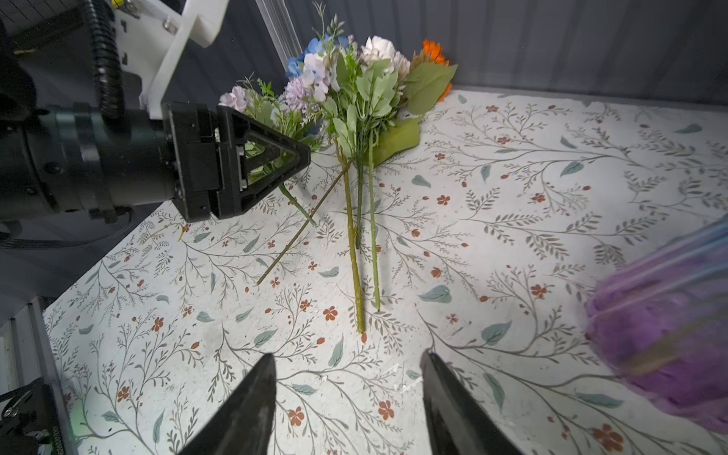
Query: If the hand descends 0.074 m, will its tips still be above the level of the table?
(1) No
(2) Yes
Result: 2
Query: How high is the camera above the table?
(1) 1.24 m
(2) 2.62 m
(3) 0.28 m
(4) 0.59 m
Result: 3
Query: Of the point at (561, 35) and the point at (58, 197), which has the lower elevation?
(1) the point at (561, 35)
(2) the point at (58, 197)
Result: 1
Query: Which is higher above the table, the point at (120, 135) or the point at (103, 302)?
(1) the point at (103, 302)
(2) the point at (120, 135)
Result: 2
